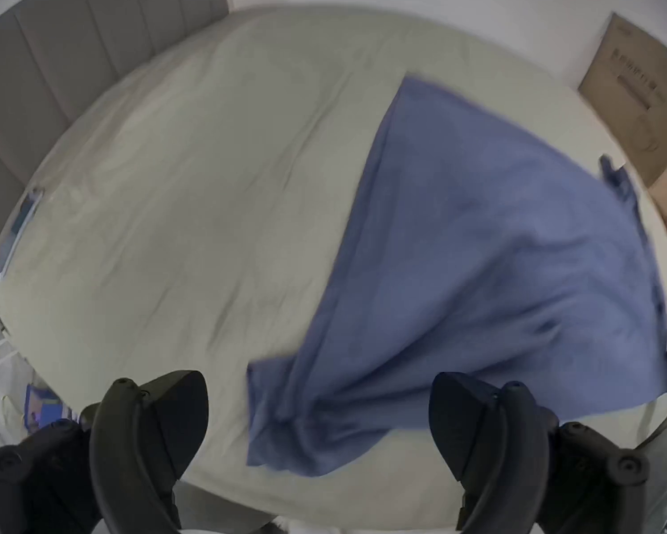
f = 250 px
- measured depth of the point at (x=527, y=145): 0.258 m
- the point at (x=356, y=80) distance from lens: 0.275 m
- the point at (x=343, y=154) → the point at (x=397, y=51) length: 0.330 m
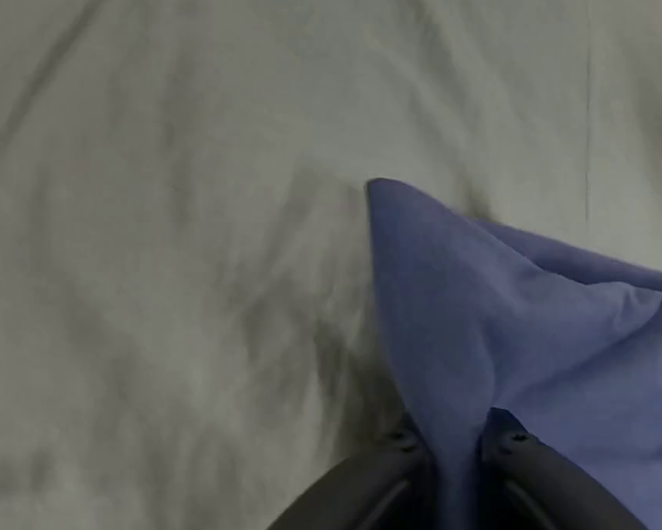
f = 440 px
- measured depth of the point at (x=131, y=396): 0.115 m
- the point at (x=251, y=291) distance from lens: 0.133 m
- the point at (x=251, y=406) → the point at (x=605, y=78) length: 0.284 m
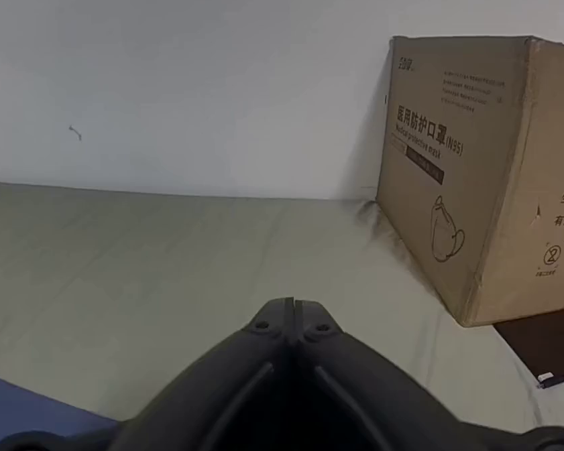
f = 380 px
- measured depth of the point at (x=471, y=216): 0.615 m
- the point at (x=85, y=217) distance from lens: 0.897 m
- the point at (x=126, y=330) → the point at (x=414, y=5) length: 1.065 m
